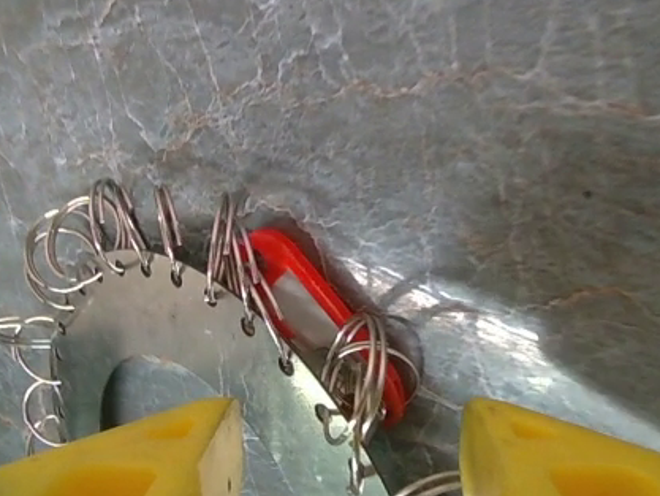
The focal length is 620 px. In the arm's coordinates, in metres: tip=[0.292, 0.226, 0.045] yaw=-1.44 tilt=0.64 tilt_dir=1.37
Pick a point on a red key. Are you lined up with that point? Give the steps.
Red key: pixel (296, 293)
Where the gripper would land if lowered straight down: (438, 350)
Offset right in the picture ~ -0.031 m
Offset up in the picture ~ 0.005 m
Picture right, in the arm's axes = (cos(yaw), sin(yaw)) = (cos(-1.44), sin(-1.44)) = (0.130, -0.991)
Picture up, in the arm's axes = (-sin(yaw), cos(yaw)) = (0.991, 0.130)
Move = offset right * picture right + offset up * picture up = -0.031 * (0.130, -0.991) + 0.005 * (0.991, 0.130) = (0.001, 0.031) m
Target = tip + move = (0.292, 0.226) + (0.001, 0.031) = (0.293, 0.257) m
Distance to move = sqrt(0.001**2 + 0.031**2) = 0.031 m
Lined up (within 0.02 m)? 0.031 >= 0.02, so no
